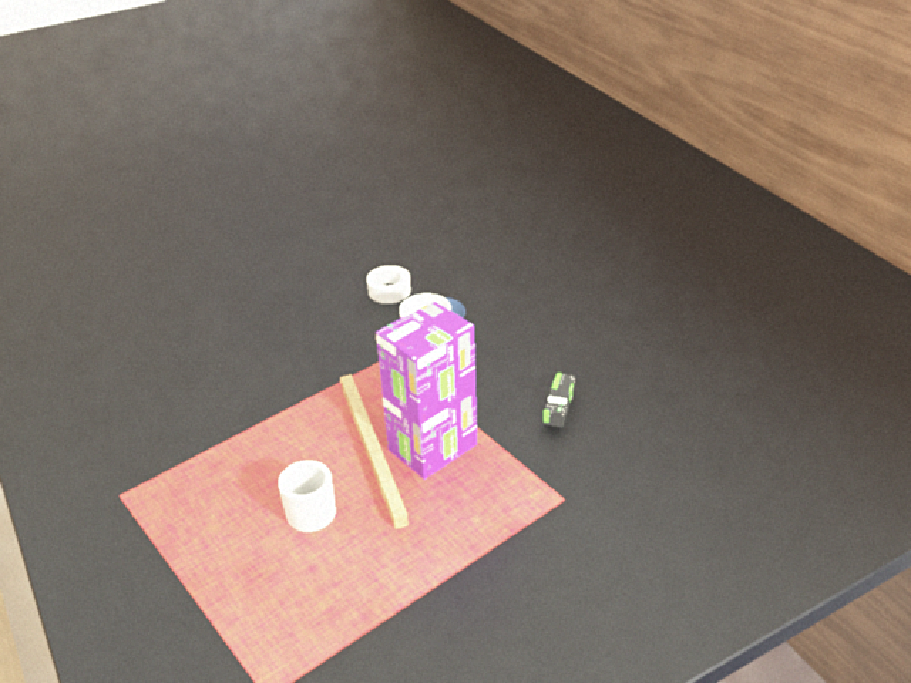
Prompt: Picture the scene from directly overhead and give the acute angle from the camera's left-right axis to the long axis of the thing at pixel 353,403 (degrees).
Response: 71°

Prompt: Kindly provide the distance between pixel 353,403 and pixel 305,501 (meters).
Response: 0.160 m

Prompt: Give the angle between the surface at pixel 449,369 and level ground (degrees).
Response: 90°

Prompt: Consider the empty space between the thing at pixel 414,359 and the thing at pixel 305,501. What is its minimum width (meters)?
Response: 0.080 m

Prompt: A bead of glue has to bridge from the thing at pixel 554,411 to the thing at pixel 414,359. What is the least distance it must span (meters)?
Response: 0.074 m

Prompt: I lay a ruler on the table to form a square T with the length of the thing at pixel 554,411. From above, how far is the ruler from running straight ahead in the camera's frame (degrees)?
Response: 73°

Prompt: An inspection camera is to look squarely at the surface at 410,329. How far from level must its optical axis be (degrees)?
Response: 90°

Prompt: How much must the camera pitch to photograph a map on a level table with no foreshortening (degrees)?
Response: 51°

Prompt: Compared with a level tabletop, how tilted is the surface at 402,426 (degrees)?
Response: 90°

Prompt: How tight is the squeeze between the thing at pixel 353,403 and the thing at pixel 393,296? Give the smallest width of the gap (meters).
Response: 0.153 m

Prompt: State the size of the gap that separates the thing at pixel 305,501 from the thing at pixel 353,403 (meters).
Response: 0.046 m

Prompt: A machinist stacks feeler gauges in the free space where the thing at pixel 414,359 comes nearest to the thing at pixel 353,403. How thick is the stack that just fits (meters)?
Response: 0.009 m

